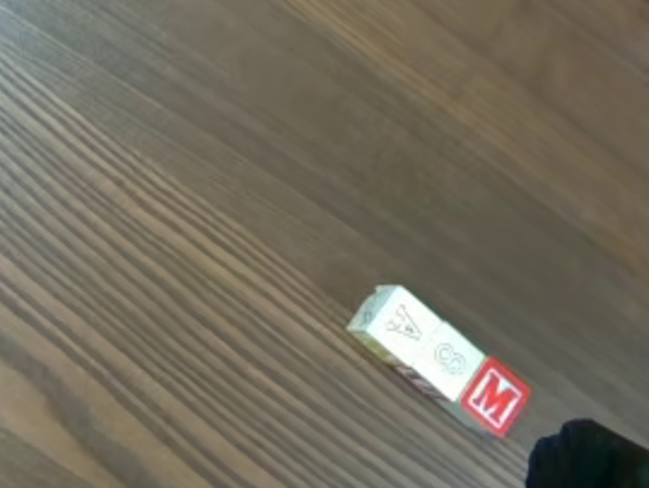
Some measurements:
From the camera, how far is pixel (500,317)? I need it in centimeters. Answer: 46.8
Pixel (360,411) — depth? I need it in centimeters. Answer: 43.3
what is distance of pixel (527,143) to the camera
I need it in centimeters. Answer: 48.4
